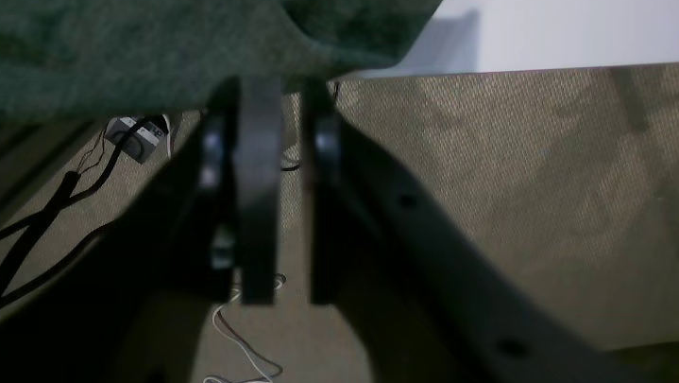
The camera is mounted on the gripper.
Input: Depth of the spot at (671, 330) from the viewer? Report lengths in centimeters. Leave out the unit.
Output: 116.6
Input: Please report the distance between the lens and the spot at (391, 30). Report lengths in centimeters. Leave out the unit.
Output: 14.9
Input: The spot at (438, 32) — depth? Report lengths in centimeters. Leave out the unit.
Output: 15.2
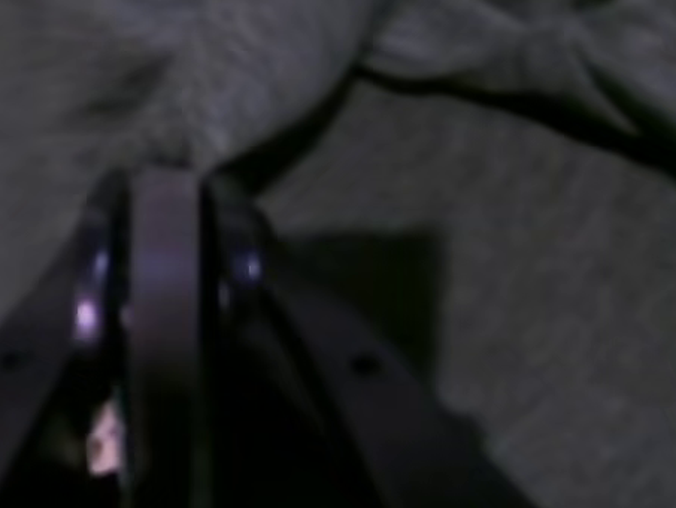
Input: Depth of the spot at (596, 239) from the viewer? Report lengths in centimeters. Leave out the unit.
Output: 14.8
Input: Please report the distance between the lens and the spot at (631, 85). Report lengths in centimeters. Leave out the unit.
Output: 13.1
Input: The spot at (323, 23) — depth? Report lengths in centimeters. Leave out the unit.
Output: 13.6
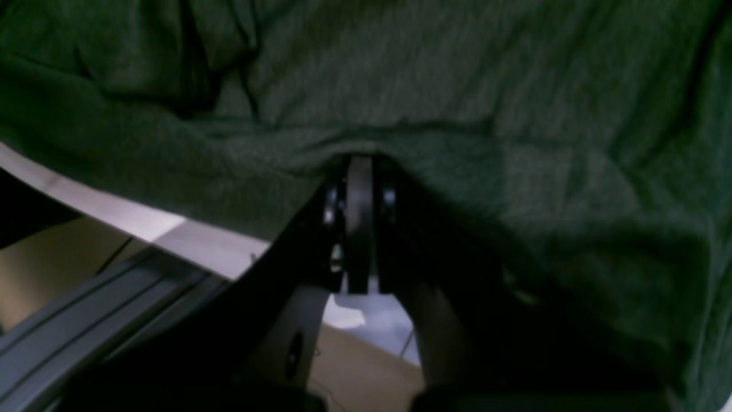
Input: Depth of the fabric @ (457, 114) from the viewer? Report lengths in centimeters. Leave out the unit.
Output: 11.3
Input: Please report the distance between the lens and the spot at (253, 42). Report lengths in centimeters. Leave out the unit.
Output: 11.9
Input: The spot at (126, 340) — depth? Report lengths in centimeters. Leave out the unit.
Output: 22.6
